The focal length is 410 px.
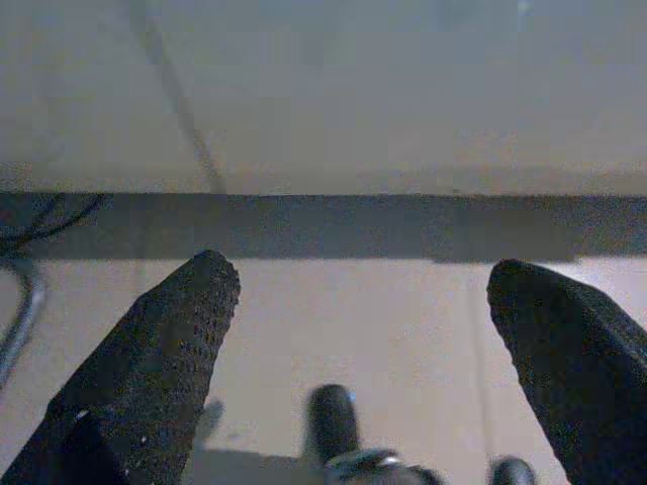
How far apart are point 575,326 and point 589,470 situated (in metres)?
0.02

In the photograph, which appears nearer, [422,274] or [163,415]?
[163,415]

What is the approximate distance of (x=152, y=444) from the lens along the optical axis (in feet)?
0.21

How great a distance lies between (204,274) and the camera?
3.51 inches

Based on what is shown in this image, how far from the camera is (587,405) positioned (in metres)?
0.07

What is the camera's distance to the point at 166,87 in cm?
44.4

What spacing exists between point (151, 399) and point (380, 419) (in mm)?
639

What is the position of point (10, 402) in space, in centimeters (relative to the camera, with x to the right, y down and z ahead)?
(-49.1, 24.6, 63.4)

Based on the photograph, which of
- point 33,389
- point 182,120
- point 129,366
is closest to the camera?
point 129,366

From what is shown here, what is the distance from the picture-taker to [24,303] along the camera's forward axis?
0.68 meters

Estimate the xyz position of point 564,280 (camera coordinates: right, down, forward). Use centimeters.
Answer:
(4.6, 0.7, 7.9)

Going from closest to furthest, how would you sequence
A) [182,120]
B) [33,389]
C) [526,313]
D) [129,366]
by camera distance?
1. [129,366]
2. [526,313]
3. [182,120]
4. [33,389]

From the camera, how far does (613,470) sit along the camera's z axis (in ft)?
0.20

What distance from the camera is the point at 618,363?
0.06 metres

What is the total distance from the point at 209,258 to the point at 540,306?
2.85 inches

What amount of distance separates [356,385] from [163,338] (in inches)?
24.72

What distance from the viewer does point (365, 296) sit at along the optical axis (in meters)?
0.70

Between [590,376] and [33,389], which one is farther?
[33,389]

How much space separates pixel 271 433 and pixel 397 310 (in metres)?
0.28

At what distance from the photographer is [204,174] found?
2.188 ft

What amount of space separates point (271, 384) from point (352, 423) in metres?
0.14

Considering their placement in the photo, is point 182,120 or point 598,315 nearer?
point 598,315

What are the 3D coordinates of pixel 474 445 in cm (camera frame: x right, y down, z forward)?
(23.1, 31.5, 63.9)
